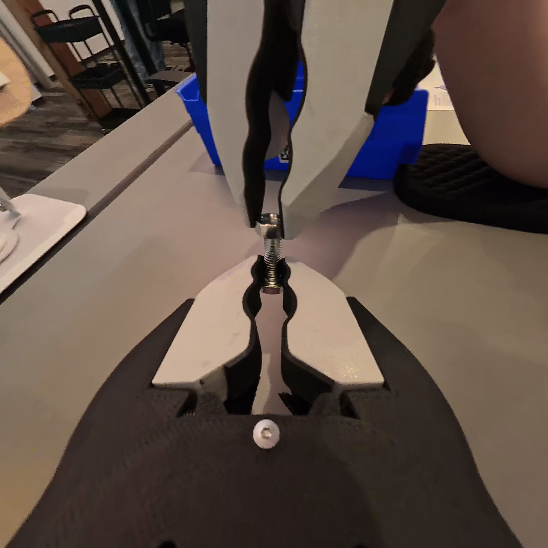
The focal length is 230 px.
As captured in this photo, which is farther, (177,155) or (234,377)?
(177,155)

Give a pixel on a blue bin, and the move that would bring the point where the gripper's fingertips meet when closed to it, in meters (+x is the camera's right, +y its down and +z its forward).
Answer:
[394, 142], offset (0.136, -0.139, 0.114)

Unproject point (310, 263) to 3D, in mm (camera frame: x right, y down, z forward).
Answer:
(39, -11, 245)

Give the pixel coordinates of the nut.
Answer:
(269, 226)

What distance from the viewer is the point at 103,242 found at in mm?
297

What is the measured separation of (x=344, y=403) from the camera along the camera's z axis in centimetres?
6.2

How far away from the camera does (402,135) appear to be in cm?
25.0

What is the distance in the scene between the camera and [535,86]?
0.181 m

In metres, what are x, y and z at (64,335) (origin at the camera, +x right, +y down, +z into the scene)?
(-0.208, 0.061, 0.228)

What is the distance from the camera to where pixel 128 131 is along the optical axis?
1.555 feet

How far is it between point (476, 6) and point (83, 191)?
1.634 ft

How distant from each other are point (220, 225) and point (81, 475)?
26.6 centimetres

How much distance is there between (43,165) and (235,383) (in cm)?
288.4

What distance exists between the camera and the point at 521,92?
18.7 cm

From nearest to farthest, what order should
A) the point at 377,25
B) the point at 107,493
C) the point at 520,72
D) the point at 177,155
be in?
the point at 107,493
the point at 377,25
the point at 520,72
the point at 177,155

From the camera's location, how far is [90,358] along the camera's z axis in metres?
0.212

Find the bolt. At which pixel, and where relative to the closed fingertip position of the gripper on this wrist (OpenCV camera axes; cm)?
(271, 260), offset (-0.1, 0.2, -2.1)

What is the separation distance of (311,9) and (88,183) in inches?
17.67

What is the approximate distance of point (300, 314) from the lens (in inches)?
3.40

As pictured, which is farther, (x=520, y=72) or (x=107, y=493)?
(x=520, y=72)
